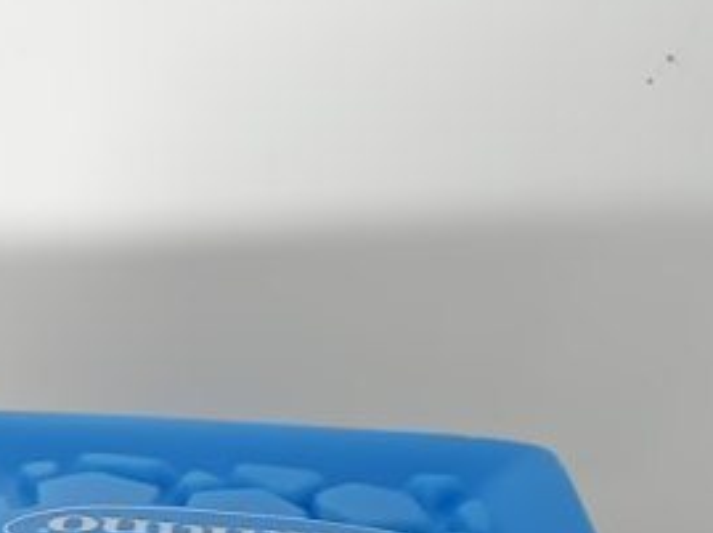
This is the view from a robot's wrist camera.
Operator: Judge whether the surface at (216, 335) lies more than 7 cm away from the camera. (Y/N)
Robot: Y.
Operator: What's the depth to the surface at (592, 409) in cm?
Robot: 14.5
Operator: Can you estimate how far the surface at (86, 369) is from the surface at (80, 35) in cm?
Robot: 3.4
